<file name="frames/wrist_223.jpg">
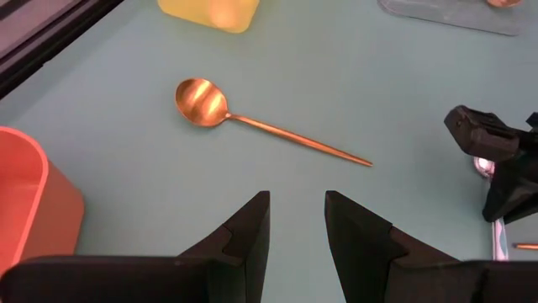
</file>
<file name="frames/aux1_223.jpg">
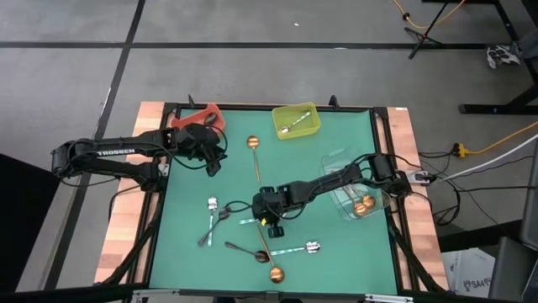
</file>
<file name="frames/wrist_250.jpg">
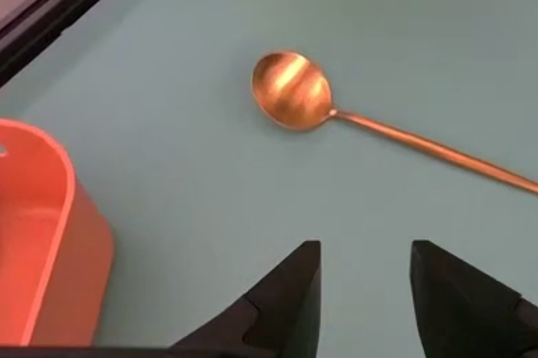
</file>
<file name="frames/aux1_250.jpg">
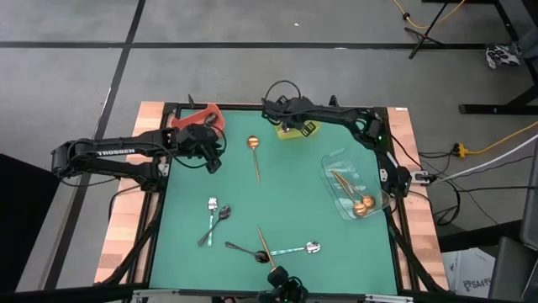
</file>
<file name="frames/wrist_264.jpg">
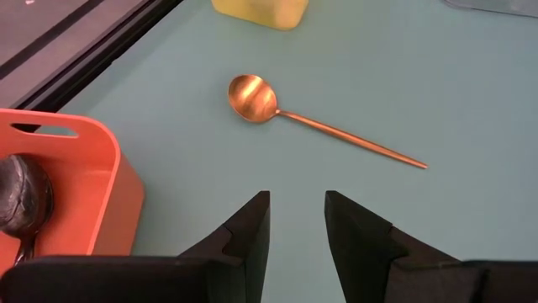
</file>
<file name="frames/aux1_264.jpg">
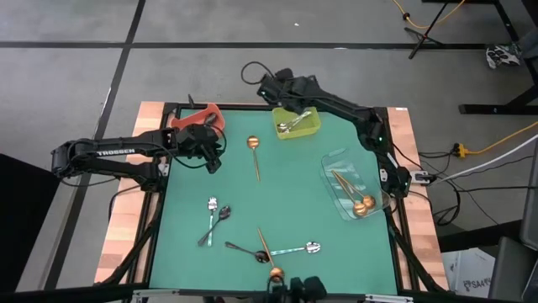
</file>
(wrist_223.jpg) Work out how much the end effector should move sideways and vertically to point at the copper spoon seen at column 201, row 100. left 76 millimetres / up 16 millimetres
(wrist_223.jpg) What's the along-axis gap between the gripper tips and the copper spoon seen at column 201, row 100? approx. 161 millimetres
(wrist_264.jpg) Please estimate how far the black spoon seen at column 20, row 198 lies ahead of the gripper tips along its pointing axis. approx. 85 millimetres
